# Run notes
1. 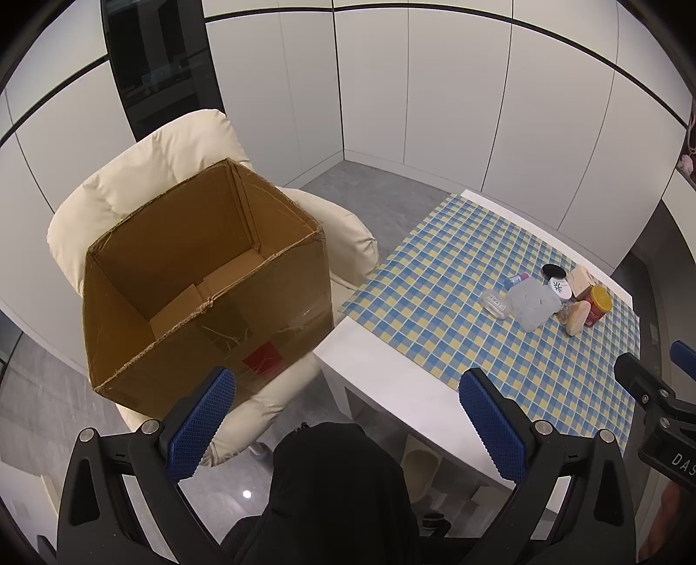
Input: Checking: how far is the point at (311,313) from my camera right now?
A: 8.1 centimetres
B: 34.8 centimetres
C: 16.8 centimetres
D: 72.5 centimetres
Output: B
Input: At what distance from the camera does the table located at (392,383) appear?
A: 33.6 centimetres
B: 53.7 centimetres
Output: A
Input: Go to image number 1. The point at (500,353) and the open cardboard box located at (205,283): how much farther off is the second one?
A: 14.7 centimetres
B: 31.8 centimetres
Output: A
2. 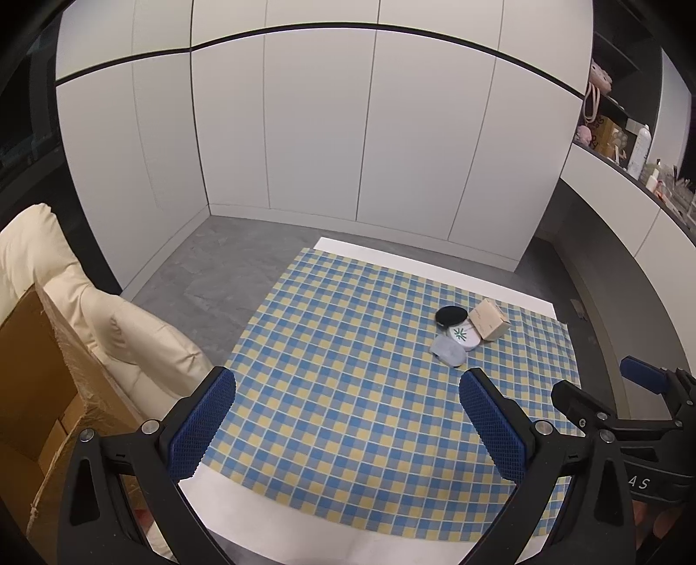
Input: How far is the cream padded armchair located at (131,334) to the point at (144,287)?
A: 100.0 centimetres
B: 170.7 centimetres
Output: A
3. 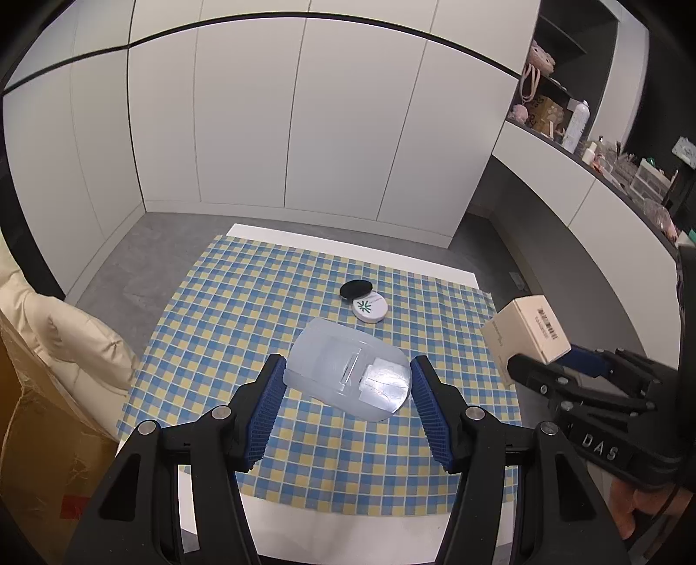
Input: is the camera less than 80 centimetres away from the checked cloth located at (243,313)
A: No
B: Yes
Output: B
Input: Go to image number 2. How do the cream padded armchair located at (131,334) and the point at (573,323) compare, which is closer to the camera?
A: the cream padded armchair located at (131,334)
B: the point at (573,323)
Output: A
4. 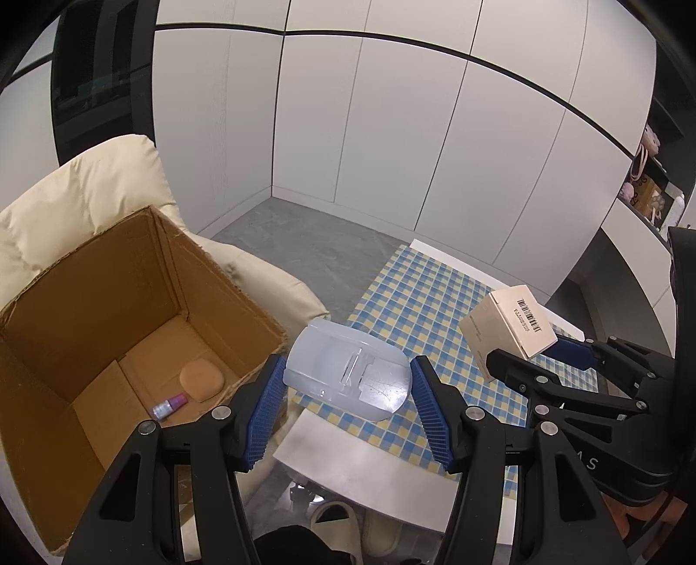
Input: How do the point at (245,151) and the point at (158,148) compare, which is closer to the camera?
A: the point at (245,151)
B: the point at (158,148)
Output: B
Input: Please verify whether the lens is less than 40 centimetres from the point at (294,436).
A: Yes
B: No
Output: A
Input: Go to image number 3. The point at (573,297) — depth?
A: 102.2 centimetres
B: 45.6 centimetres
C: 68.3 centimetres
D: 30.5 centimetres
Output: A
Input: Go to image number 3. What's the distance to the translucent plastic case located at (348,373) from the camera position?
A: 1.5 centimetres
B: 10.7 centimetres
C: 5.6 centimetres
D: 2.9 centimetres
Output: B
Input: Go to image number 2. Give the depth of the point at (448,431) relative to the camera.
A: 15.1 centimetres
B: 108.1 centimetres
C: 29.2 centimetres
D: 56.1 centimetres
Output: C
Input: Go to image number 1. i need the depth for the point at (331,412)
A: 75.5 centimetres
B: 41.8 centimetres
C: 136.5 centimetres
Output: A
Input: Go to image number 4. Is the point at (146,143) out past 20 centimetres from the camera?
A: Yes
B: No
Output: A
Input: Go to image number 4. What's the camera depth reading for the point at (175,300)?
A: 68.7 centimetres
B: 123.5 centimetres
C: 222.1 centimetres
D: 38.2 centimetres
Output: D
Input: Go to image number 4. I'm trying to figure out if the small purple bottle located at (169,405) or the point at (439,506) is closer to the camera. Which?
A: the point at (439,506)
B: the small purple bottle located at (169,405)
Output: A
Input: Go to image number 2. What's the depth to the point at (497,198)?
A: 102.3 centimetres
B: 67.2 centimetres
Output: A
